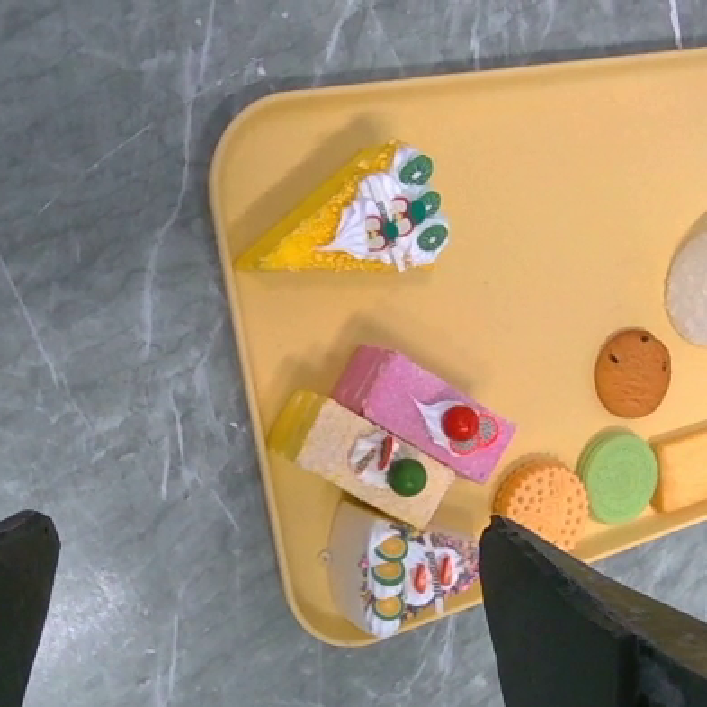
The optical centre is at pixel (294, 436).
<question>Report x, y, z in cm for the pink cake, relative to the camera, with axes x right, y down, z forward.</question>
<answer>[3.5, -1.7, 28.9]</answer>
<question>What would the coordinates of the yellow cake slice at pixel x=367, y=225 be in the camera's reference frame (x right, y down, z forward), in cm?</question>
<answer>[2.5, -7.3, 27.0]</answer>
